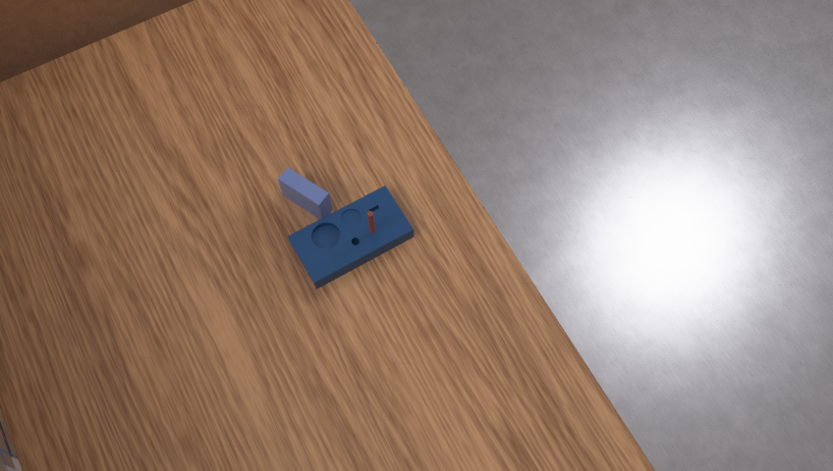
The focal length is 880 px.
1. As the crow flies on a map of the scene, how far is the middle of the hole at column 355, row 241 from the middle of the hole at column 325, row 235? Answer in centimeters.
4 cm
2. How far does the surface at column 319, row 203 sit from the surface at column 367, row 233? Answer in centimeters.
7 cm
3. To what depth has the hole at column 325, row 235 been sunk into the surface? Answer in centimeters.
1 cm
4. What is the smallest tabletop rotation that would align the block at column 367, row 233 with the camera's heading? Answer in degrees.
61°
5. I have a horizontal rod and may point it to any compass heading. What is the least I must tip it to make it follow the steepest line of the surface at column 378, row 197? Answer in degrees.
0°
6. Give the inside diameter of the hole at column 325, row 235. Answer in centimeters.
4 cm
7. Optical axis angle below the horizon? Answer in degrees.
65°
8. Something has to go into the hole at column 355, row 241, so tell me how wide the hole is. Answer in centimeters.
1 cm
